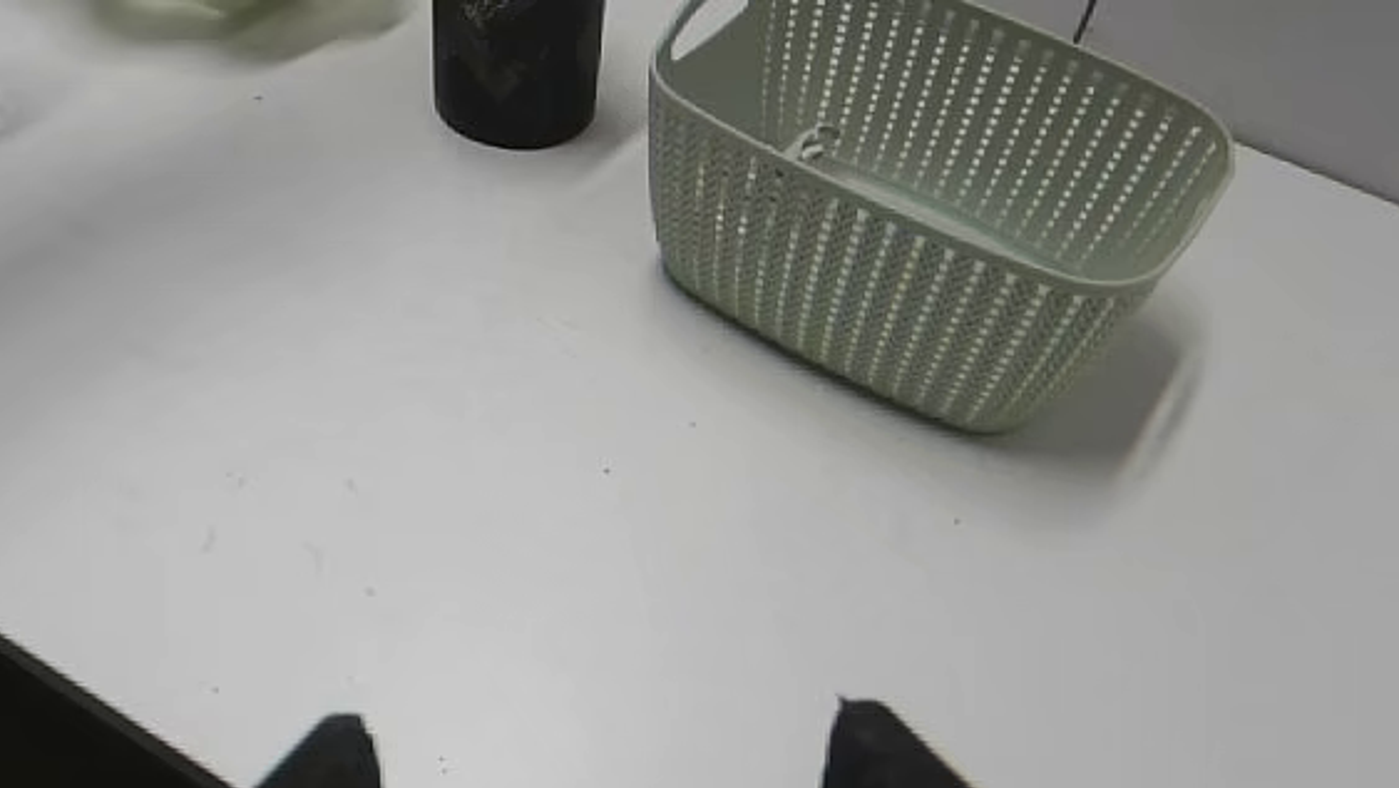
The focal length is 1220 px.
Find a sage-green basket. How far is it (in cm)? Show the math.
Pixel: (938, 239)
Opposite edges: (655, 56), (1143, 300)
Size in pixels = sqrt((1143 - 655)^2 + (300 - 56)^2) = 546 px
Real size ≈ 19.6 cm
Distance = focal length * real size / size in pixels = 1220 * 19.6 / 546 = 43.8 cm
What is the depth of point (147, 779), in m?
1.113
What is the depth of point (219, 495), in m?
0.416
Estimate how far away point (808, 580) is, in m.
0.418
